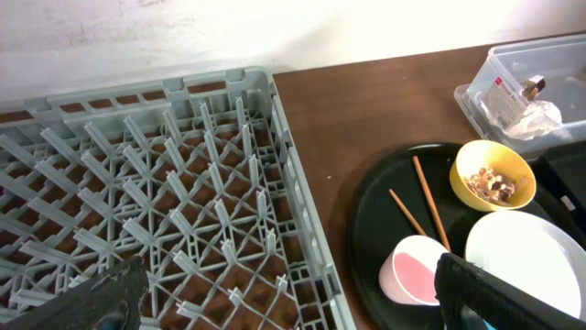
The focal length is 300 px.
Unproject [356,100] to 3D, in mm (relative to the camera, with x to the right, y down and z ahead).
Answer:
(124, -129, 586)

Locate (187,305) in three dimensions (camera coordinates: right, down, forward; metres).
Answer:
(-0.128, 0.169, 0.356)

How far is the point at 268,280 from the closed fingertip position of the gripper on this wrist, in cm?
32.2

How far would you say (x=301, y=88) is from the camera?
593 mm

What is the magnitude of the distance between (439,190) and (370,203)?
12.1 centimetres

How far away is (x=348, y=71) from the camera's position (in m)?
0.628

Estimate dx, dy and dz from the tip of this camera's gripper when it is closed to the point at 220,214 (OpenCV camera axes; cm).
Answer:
(-9.7, 3.1, 30.2)

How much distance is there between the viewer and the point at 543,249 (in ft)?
1.451

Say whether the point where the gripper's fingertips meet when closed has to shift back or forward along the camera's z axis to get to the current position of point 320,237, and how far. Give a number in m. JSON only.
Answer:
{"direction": "forward", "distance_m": 0.241}

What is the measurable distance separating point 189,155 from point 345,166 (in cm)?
25.9

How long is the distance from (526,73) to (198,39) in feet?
2.172

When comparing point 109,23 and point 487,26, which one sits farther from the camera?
point 487,26

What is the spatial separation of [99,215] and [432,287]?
449 mm

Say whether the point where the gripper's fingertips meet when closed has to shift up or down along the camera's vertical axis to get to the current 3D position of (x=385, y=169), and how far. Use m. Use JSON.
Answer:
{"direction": "up", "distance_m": 0.028}

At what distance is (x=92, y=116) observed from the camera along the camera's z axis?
45.8cm

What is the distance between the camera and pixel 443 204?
475 millimetres

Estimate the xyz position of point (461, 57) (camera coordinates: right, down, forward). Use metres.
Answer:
(0.385, -0.247, 0.673)

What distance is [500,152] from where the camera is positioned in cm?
48.1

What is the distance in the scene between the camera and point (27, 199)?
420 mm

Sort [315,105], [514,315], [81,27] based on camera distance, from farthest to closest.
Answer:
[315,105]
[81,27]
[514,315]

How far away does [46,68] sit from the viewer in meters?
0.481

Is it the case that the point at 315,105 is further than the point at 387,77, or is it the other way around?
the point at 387,77

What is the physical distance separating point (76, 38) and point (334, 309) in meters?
0.533

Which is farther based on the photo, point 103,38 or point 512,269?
point 103,38

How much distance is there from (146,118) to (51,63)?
173mm

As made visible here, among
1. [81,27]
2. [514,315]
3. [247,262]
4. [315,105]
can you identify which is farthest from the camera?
[315,105]

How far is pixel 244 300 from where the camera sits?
37.9cm
